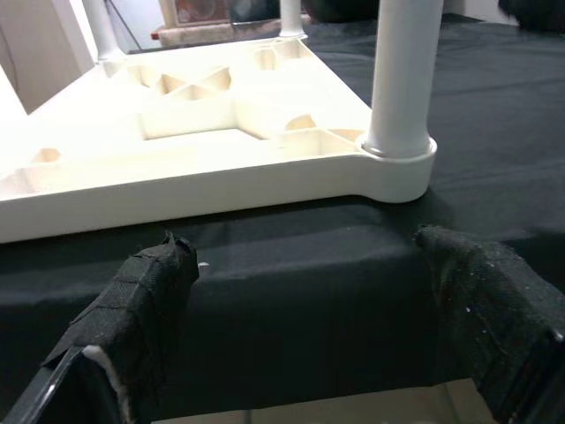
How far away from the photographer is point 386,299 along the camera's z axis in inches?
7.76

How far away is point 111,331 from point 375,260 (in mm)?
166

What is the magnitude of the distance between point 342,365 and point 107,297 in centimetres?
17.1

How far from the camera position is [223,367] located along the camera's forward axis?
0.207m

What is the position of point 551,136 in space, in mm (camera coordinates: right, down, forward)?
(234, -66, 320)

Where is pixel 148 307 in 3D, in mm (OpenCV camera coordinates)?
(-28, 19, 73)

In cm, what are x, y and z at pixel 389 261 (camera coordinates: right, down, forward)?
(5.8, 2.8, 20.5)

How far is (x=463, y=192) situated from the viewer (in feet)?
0.839

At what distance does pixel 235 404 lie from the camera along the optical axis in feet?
0.706

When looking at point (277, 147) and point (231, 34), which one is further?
point (231, 34)

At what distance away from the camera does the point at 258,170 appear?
232mm

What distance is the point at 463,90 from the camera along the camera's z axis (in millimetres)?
445

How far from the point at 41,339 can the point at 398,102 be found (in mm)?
240

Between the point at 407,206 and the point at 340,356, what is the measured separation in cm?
10.8

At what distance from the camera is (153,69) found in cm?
53.5

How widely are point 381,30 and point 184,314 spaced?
0.632 feet

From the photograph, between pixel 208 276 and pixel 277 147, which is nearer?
pixel 208 276

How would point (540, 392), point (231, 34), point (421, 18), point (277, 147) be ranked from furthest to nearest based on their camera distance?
point (231, 34) > point (277, 147) > point (421, 18) > point (540, 392)

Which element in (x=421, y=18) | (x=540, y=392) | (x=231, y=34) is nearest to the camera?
(x=540, y=392)

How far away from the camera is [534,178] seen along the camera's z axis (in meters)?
0.264

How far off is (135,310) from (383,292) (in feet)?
0.506

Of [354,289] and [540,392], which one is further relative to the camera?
[354,289]

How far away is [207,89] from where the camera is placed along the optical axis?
16.27 inches
